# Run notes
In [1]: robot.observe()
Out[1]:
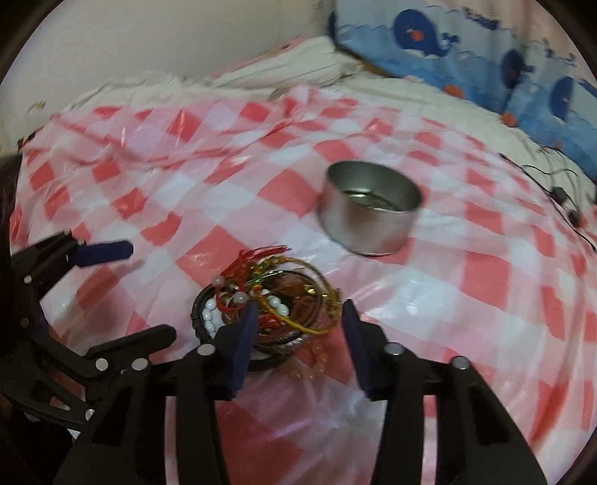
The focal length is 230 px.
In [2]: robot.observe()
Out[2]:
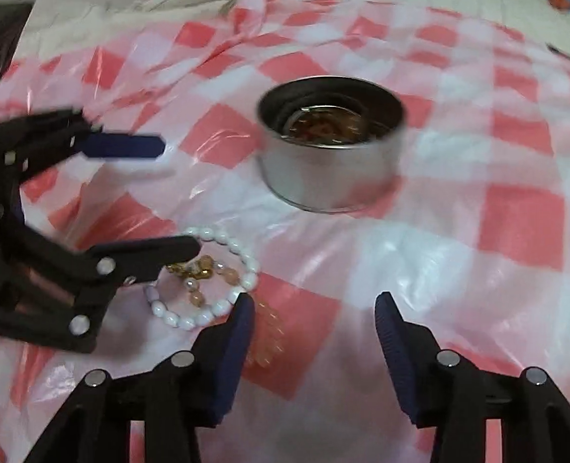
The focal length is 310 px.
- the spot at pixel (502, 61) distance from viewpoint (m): 0.267
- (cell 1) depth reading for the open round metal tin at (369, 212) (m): 0.175
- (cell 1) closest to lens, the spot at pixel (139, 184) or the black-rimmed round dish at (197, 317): black-rimmed round dish at (197, 317)
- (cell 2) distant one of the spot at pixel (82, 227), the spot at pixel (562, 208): spot at pixel (82, 227)
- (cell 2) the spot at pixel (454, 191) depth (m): 0.169
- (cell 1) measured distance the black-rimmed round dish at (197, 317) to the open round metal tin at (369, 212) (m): 0.151
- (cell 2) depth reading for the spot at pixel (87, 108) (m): 0.320
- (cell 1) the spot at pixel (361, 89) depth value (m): 0.637
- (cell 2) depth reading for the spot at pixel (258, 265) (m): 0.170
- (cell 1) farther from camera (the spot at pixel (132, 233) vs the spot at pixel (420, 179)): spot at pixel (420, 179)
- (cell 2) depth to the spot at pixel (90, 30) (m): 0.393
